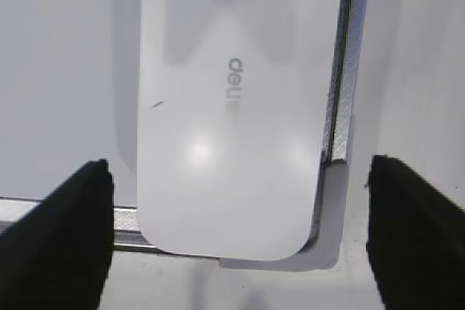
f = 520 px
the white eraser seen at (237,59) offset above or below gripper aim (wrist camera) = Up 1.4 centimetres
the white eraser seen at (237,59) approach-axis distance ahead of gripper = 4.9 centimetres
